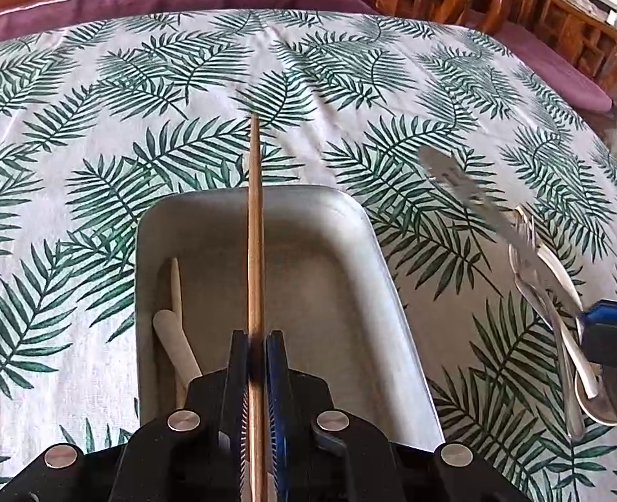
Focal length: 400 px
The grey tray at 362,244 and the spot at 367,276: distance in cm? 2cm
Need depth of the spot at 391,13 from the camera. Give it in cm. 88cm
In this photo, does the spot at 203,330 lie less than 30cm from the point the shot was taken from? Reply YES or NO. YES
